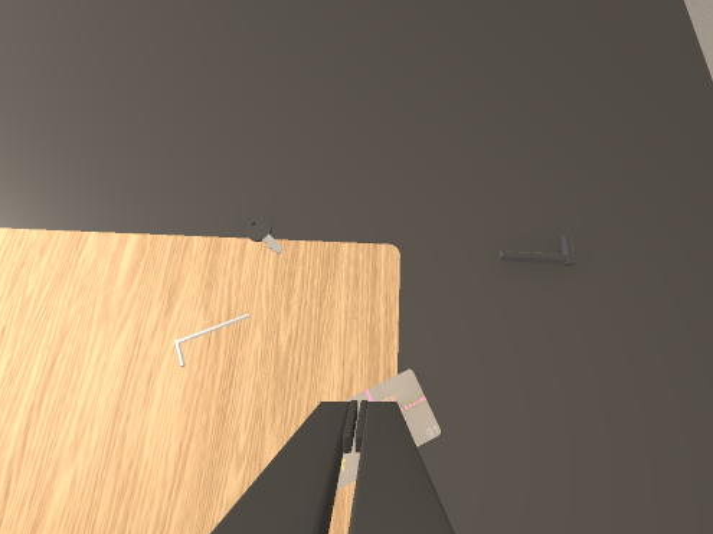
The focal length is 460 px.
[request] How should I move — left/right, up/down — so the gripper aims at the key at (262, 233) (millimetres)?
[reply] 110 millimetres to the left / 9 millimetres up.
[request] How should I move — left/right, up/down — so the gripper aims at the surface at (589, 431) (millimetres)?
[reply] 160 millimetres to the right / 140 millimetres down.
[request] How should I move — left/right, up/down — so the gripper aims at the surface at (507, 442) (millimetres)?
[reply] 93 millimetres to the right / 143 millimetres down.
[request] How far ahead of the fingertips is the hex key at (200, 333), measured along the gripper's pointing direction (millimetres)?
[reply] 239 millimetres.
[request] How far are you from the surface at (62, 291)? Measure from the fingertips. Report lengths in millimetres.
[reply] 368 millimetres.
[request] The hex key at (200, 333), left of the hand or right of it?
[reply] Left.
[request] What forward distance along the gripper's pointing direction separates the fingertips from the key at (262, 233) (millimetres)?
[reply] 290 millimetres.
